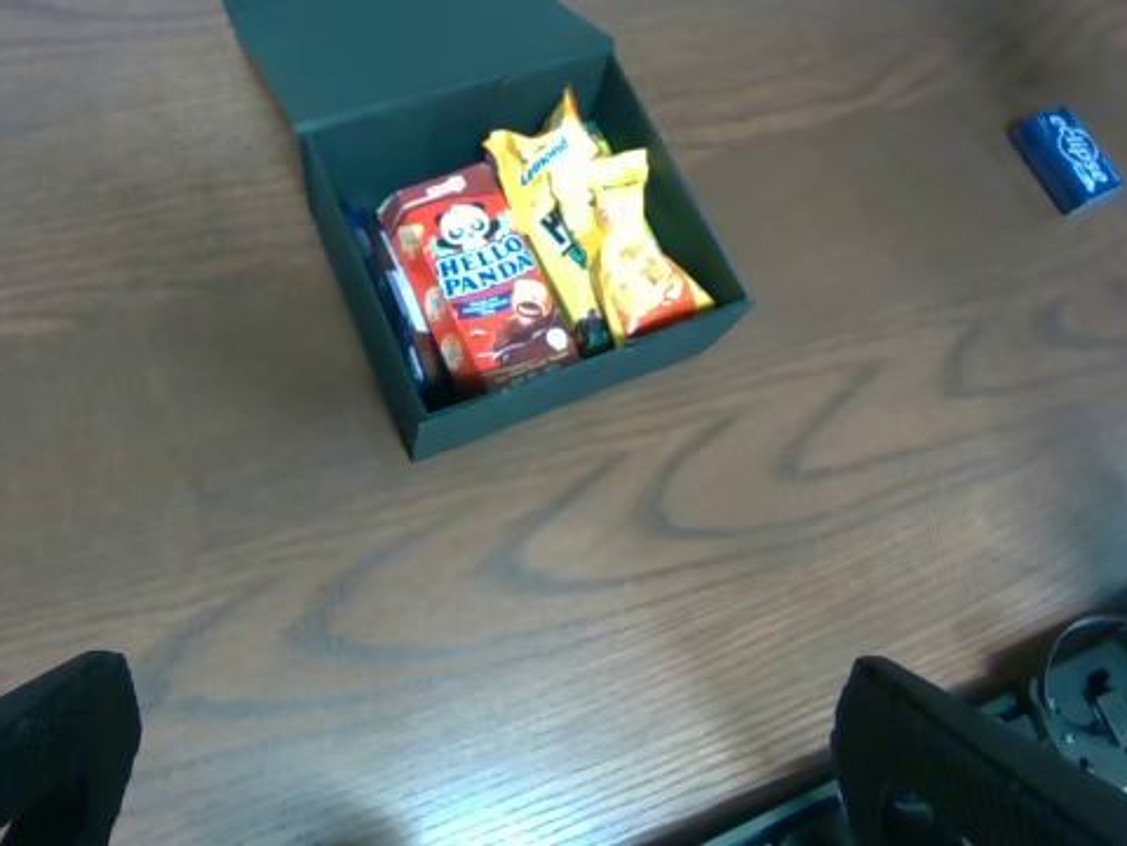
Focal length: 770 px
1. If a laser dot intended for the lid fell on the yellow packet seen at (x=649, y=292), would the dot be off to the left or right of where it should be?
right
2. After a vertical flip (top swapped with bottom), which half of the image would the lid be in, left or right?
left
3. If the small blue packet seen at (x=1076, y=175) rolls and bumps the yellow packet seen at (x=649, y=292), does the yellow packet seen at (x=649, y=292) get pushed left or right as the camera sees it?
left
4. After a pan to centre the small blue packet seen at (x=1076, y=175) that stops halfway, on which side of centre does the small blue packet seen at (x=1076, y=175) remain, left or right?
right
